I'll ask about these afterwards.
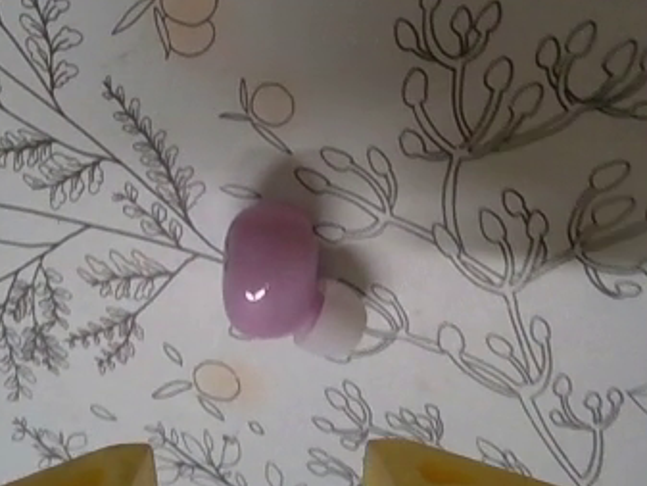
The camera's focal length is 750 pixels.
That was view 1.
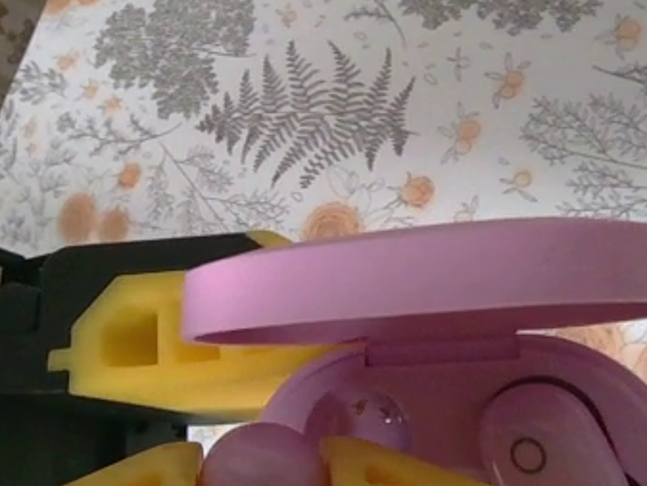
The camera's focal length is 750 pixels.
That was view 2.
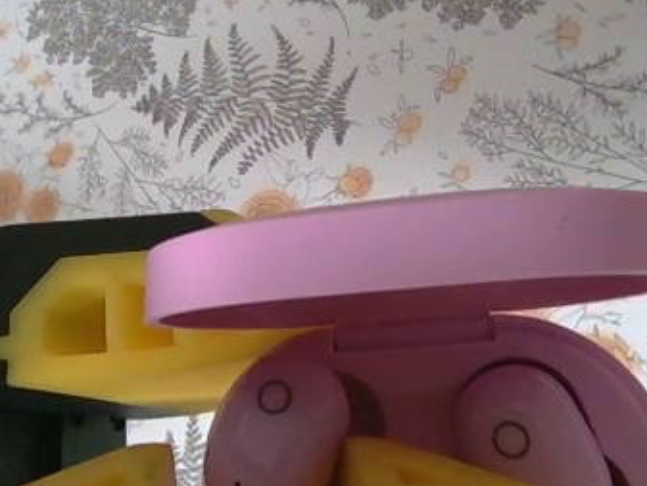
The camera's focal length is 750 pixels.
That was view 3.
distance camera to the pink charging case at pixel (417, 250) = 0.068 m
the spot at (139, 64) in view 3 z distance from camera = 0.505 m
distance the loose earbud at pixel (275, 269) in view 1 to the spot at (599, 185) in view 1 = 0.047 m
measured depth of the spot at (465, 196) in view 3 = 0.068 m
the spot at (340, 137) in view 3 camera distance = 0.437 m
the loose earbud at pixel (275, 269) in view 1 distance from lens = 0.110 m
